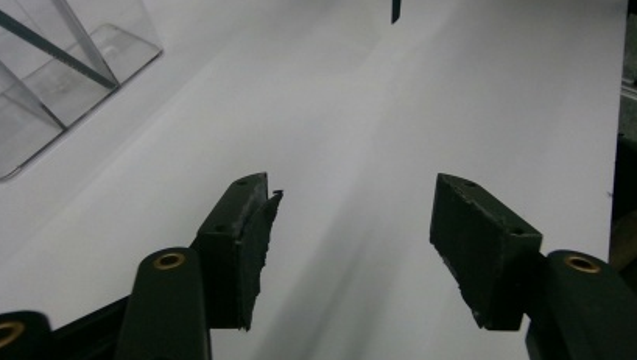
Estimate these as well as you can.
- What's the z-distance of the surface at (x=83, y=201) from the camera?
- approx. 180 millimetres
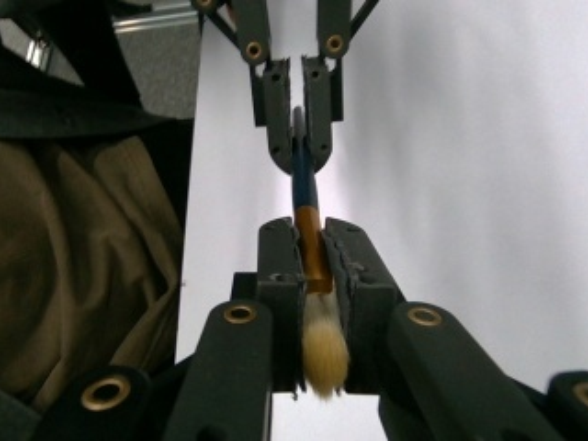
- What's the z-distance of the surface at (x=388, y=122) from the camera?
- approx. 252 millimetres
